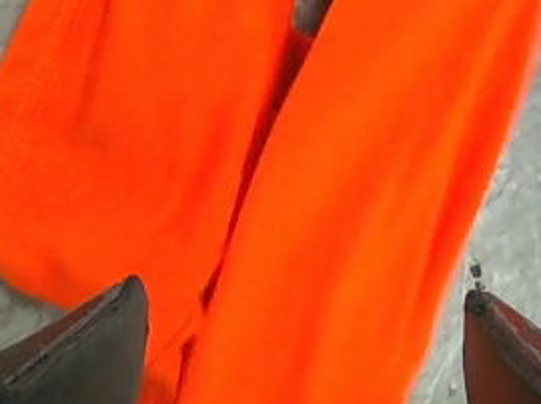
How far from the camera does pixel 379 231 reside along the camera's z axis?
12.76 inches

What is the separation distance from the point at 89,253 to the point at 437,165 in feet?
0.523

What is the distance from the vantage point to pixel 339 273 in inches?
12.32

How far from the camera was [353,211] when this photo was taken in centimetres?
31.6

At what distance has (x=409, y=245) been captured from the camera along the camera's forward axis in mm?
342

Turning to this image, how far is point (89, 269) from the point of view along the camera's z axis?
274 millimetres

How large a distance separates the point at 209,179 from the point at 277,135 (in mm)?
32

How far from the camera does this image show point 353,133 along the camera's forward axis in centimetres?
31.3

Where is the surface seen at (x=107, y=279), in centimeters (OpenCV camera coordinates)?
(-5.5, 2.6, 27.4)

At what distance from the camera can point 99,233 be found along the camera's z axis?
0.904 ft

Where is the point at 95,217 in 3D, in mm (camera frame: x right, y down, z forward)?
(-60, 5, 276)

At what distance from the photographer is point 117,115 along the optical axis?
0.283 metres

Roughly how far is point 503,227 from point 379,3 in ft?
0.737

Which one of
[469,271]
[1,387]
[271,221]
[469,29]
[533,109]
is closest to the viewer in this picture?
[1,387]

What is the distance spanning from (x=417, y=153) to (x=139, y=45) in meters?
0.127

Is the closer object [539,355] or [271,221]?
[539,355]

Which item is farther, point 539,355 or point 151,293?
point 151,293

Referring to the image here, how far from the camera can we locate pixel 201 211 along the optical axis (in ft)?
0.925

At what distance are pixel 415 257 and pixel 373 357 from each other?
4.9cm

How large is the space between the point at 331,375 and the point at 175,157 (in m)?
0.109

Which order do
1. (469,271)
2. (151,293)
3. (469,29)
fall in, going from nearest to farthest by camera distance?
1. (151,293)
2. (469,29)
3. (469,271)

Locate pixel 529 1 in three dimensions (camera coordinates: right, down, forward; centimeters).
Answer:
(12.3, -9.5, 36.2)

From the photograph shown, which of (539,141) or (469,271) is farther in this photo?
(539,141)
